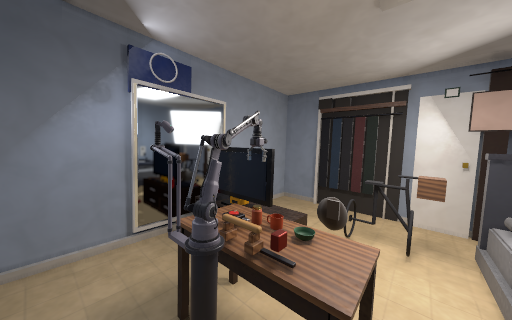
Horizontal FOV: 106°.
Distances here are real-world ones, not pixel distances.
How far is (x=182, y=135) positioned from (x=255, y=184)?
1461mm

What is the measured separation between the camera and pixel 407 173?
362.1 cm

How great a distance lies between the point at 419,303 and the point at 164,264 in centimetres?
246.9

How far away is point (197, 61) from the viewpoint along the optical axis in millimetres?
3130

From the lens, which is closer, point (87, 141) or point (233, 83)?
point (87, 141)

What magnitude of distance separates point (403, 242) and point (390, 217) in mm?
995

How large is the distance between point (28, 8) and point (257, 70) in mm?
2795

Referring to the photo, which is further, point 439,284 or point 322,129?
point 322,129

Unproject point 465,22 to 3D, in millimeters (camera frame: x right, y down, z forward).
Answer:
(2242, -1472, 2071)

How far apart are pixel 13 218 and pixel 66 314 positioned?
1100 mm

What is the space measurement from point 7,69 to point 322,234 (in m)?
2.992

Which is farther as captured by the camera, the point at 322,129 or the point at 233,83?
the point at 322,129

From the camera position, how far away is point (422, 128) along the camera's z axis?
3312 mm

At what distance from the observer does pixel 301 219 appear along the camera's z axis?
215.8cm

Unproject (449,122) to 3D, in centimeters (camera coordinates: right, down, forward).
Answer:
(309.8, -60.0, 309.7)

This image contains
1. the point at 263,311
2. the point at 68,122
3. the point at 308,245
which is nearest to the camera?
the point at 308,245

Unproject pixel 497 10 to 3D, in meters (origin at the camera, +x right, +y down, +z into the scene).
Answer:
(2.350, -1.455, 1.882)

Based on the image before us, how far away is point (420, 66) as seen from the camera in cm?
317.4

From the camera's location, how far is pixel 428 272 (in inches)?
83.99

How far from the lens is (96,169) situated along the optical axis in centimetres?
225.4

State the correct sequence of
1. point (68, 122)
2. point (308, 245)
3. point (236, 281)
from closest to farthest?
point (308, 245) < point (236, 281) < point (68, 122)

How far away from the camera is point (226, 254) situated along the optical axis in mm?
1095

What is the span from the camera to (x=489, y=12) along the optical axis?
191.3 centimetres
